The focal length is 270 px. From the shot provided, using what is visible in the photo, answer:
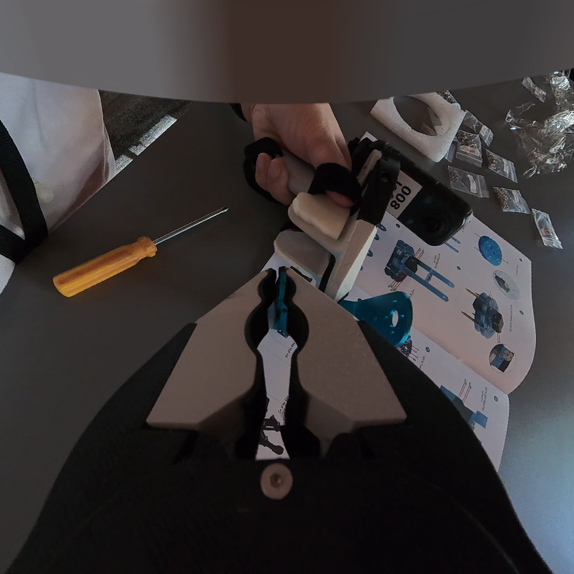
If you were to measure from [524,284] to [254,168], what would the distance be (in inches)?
14.46

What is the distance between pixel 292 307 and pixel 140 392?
2.23 inches

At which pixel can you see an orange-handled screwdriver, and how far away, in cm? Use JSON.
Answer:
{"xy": [106, 269], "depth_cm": 19.4}

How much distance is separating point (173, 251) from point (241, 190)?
0.094m

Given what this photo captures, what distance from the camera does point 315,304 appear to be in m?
0.105

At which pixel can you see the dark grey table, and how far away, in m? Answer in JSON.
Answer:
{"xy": [65, 355], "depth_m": 0.179}

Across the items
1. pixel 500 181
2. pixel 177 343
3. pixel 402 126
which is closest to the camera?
pixel 177 343

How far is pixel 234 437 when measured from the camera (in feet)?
0.234

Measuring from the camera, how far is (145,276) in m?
0.214

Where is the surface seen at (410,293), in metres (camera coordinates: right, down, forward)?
(0.127, 0.008, 0.282)

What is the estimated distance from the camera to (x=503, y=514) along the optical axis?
49 mm

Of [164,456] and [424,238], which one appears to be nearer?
[164,456]

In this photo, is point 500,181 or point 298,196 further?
point 500,181

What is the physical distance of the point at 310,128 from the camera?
197 millimetres

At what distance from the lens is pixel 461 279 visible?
0.309 meters

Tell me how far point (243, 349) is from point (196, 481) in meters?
0.039

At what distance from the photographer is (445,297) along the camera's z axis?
290 mm

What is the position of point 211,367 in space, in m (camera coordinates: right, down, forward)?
(-0.022, 0.024, 0.077)

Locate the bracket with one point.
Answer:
[281,302]

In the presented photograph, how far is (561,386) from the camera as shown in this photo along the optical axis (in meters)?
0.317
